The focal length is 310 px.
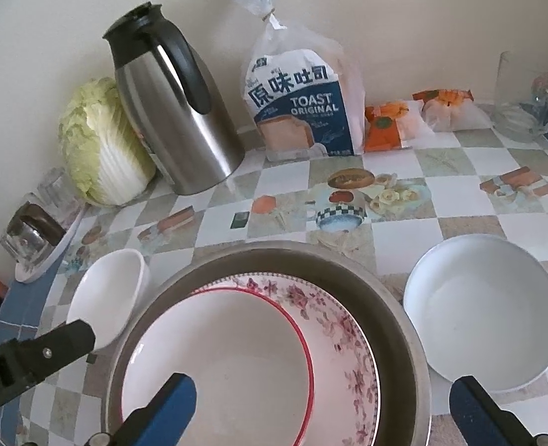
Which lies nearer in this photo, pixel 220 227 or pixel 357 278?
pixel 357 278

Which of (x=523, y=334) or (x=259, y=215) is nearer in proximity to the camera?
(x=523, y=334)

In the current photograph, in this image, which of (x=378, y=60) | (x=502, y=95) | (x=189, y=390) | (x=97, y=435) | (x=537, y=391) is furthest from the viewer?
(x=378, y=60)

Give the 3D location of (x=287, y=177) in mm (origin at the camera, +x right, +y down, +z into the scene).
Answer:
(16, -57, 382)

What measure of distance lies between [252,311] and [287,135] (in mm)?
259

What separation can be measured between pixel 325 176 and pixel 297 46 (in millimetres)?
162

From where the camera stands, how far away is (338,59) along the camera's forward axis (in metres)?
0.306

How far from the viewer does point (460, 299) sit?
18.6 cm

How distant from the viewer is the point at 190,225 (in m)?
0.381

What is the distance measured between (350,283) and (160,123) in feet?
1.026

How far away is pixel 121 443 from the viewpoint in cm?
6.0

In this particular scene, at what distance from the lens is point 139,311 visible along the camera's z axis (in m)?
0.234

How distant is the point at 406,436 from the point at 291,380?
91mm

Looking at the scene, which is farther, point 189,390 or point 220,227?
point 220,227

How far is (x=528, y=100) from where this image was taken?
285mm

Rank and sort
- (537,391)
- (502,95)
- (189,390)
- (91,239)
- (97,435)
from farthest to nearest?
1. (91,239)
2. (502,95)
3. (537,391)
4. (189,390)
5. (97,435)

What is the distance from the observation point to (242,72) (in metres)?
0.356

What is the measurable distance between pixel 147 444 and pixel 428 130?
1.285 feet

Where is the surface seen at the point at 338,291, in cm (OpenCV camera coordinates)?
(4.2, 4.5, 19.3)

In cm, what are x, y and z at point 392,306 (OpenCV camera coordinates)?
(7.1, 4.9, 16.8)

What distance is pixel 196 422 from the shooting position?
183 mm

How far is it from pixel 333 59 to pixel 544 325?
0.319 meters

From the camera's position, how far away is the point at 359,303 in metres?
0.181
